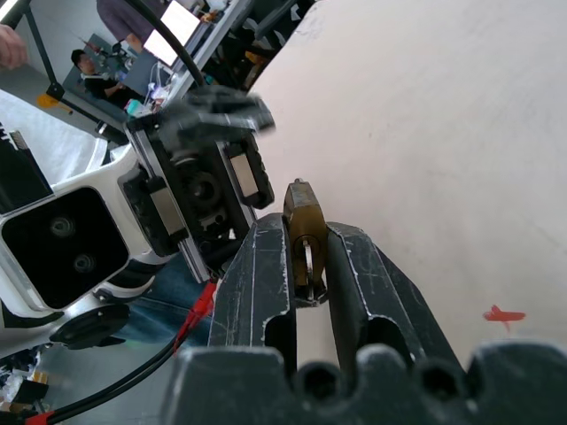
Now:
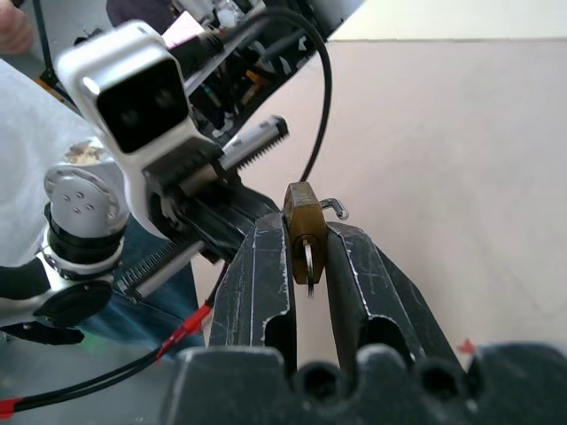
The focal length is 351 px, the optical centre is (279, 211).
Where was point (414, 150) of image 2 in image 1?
[411, 102]
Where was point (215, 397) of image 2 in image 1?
on the gripper
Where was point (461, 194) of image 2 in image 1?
[466, 142]
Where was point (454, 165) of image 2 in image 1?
[457, 110]
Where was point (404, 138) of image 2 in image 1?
[400, 91]
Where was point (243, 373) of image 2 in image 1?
on the gripper
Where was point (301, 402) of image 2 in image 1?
on the gripper
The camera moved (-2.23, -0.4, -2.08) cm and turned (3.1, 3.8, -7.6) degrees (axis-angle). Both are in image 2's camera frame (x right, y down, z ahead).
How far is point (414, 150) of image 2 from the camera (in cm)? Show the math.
Match in image 1: (411, 102)
Lens distortion: small
Corrected for the turn = (411, 102) rotated by (-3.1, -3.8, 7.6) degrees = (395, 141)
Shift in x = 395 - 414 = -19 px
Pixels from centre = 395 - 279 = 116 px
Depth = (focal length * move right - pixels from centre * move ahead) / shift = (351 * (-2.23) - 116 * (-2.08)) / (-19) = (-782.73 - (-241.28)) / (-19) = -541.45 / (-19) = 28.5 cm
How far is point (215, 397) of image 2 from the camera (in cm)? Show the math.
Match in image 1: it moves with the camera, so can't triangulate
Depth: about 4.9 cm
